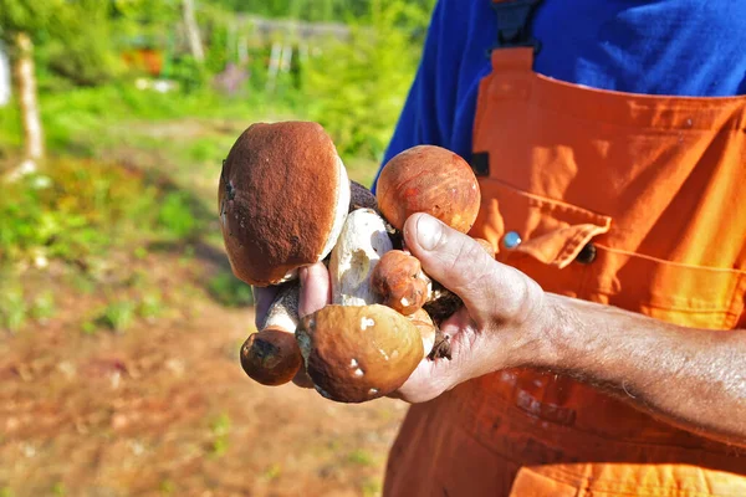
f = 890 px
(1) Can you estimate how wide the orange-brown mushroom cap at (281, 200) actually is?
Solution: 3.5 inches
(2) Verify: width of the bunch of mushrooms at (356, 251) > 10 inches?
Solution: No
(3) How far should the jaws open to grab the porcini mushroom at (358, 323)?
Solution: 2.1 inches
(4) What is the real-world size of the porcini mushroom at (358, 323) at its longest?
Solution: 3.5 inches
